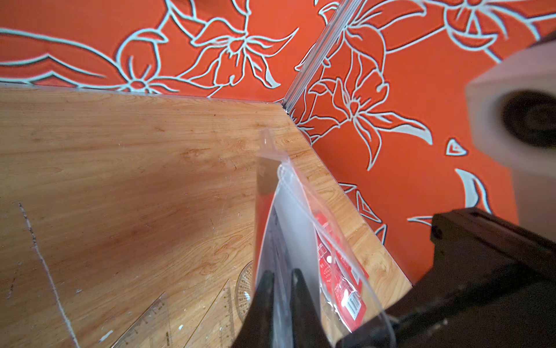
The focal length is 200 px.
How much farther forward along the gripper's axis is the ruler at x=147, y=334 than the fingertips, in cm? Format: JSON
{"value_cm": 5.0}

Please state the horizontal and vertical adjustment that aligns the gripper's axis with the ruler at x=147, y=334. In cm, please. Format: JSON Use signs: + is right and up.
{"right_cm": -14.5, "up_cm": -15.7}

